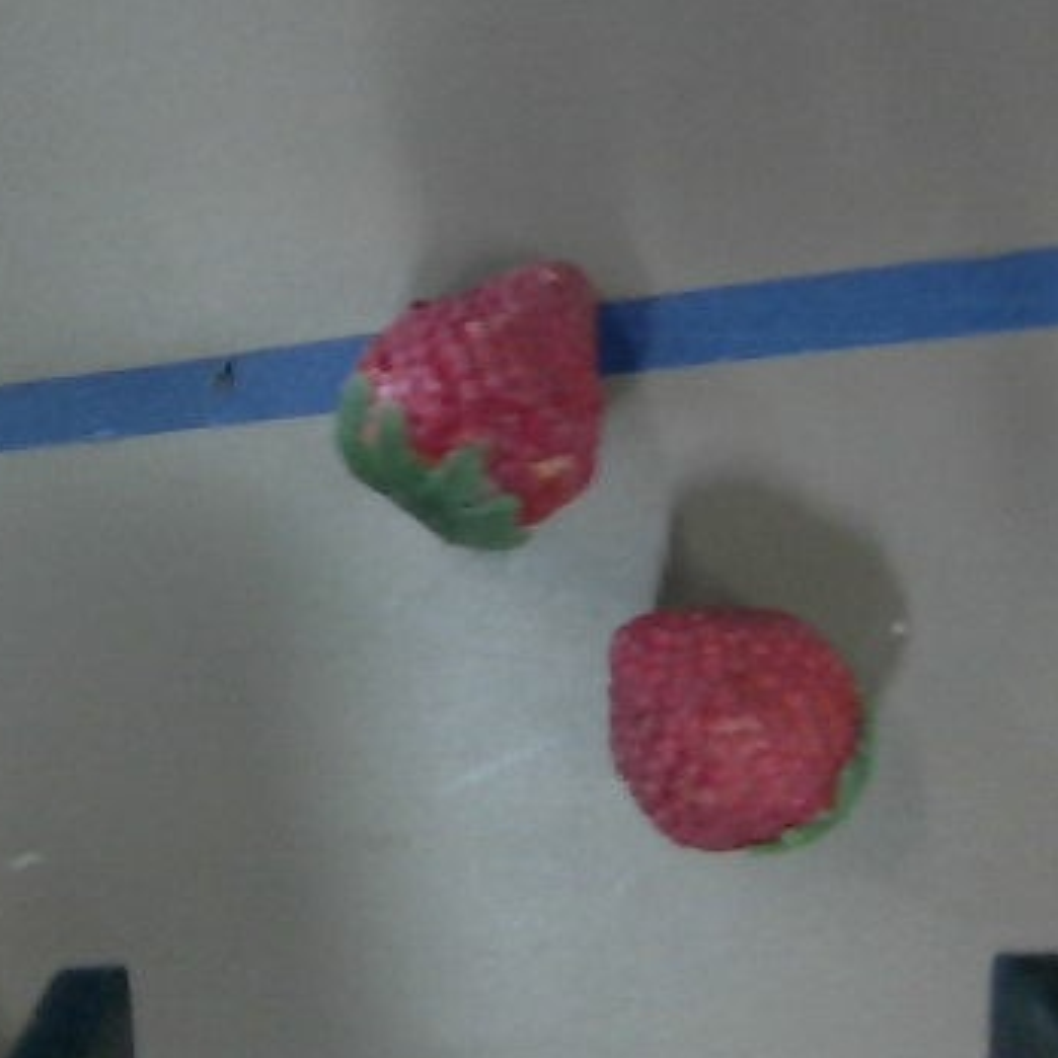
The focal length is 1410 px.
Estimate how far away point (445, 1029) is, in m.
0.222
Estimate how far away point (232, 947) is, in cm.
22.6
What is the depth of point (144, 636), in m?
0.211
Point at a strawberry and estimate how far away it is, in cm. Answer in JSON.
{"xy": [472, 405], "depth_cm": 16.2}
